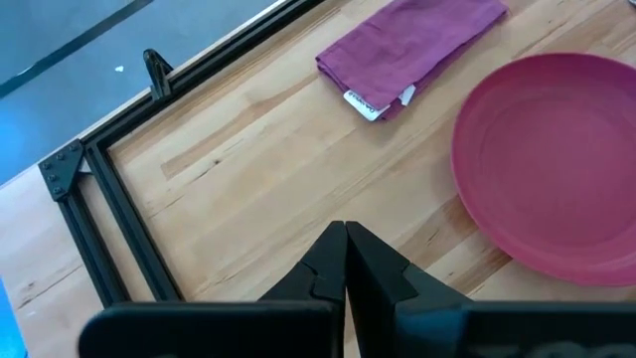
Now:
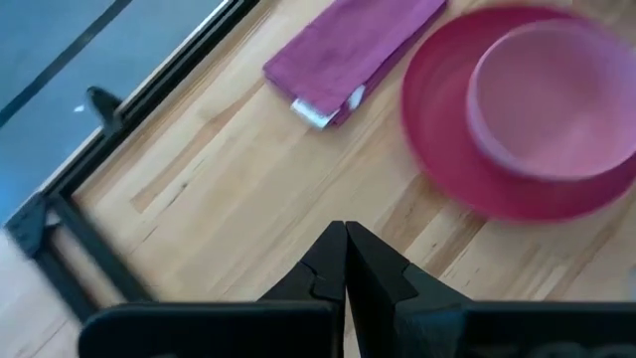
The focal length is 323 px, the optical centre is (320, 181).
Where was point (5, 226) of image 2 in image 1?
[41, 163]
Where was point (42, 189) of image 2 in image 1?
[82, 137]
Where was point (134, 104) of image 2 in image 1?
[185, 74]
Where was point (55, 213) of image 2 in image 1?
[88, 162]
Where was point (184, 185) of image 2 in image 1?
[216, 162]
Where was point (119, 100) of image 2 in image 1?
[171, 68]
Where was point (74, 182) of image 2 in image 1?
[112, 136]
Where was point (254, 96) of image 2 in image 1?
[302, 90]
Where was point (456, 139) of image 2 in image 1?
[495, 174]
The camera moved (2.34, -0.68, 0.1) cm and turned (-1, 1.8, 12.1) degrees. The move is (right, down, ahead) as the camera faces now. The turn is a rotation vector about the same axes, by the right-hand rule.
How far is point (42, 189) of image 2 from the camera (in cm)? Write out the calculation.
In image 1: (82, 137)
Lens distortion: small
Without the rotation = (82, 137) rotated by (1, -1.8, -12.1) degrees = (61, 183)
Parallax in x = 61 - 42 = 19 px
Pixels from centre = 61 - 320 = -259 px
Depth = (focal length × move right - pixels from centre × move ahead) / parallax = (323 × 2.34 - (-259) × 0.1) / 19 = (755.82 - (-25.9)) / 19 = 781.72 / 19 = 41.1 cm
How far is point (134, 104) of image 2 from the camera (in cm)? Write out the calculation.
In image 1: (185, 74)
Lens distortion: small
Without the rotation = (185, 74) rotated by (1, -1.8, -12.1) degrees = (152, 99)
Parallax in x = 152 - 134 = 18 px
Pixels from centre = 152 - 320 = -168 px
Depth = (focal length × move right - pixels from centre × move ahead) / parallax = (323 × 2.34 - (-168) × 0.1) / 18 = (755.82 - (-16.8)) / 18 = 772.62 / 18 = 42.9 cm
